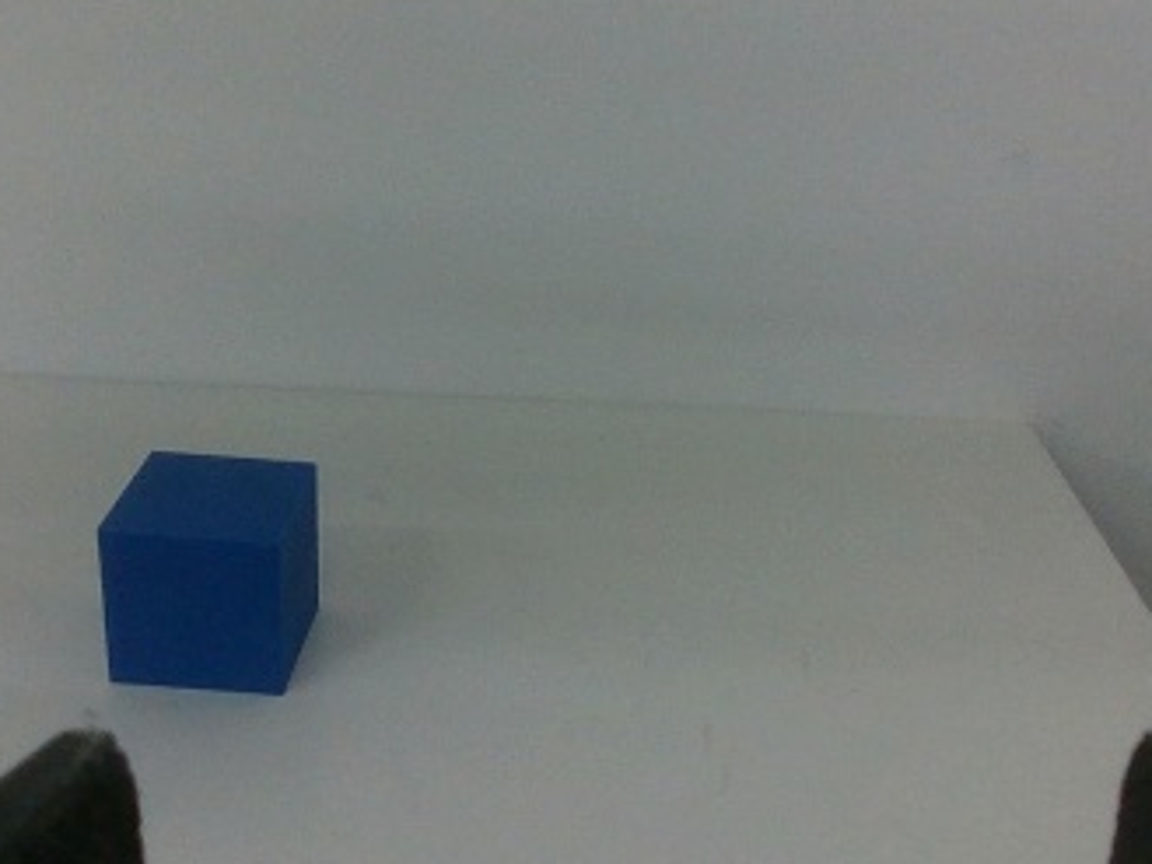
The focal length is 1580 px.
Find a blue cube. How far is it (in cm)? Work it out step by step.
Pixel: (208, 571)
Opposite edges: (200, 687), (216, 456)
Size in pixels = √((216 - 200)² + (687 - 456)²) = 232 px
Actual size ≈ 6.9 cm
Depth = focal length × actual size / size in pixels = 1580 × 6.9 / 232 = 47.0 cm
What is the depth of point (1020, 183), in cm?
61.2
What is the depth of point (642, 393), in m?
0.65
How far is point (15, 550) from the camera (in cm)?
52.3
